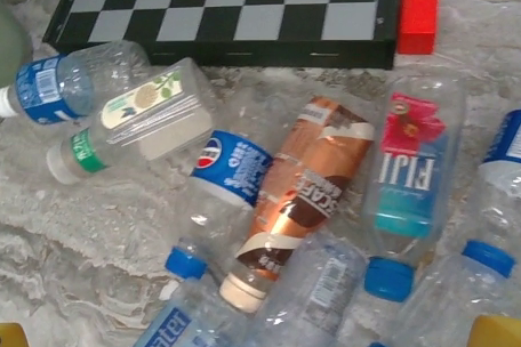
[request] Answer true or false: in the wrist camera view, the gripper is to the left of the blue-labelled bottle at (418, 137).
[reply] True.
[request] Would an arrow drawn from the gripper pointing toward the blue-labelled bottle at (418, 137) aim to the right or left?
[reply] Right.
